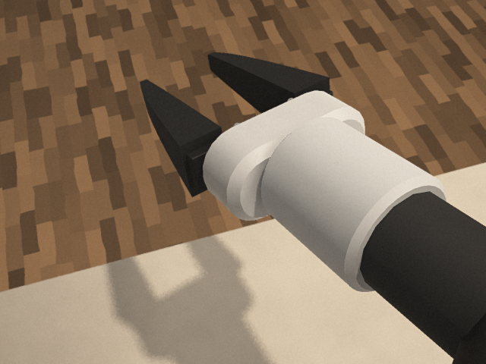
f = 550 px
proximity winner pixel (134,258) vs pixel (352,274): Pixel (352,274).
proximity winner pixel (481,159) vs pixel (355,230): Pixel (355,230).
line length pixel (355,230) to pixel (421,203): 1.1 inches.
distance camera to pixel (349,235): 8.4 inches.
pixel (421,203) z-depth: 8.3 inches.
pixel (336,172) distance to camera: 8.9 inches.
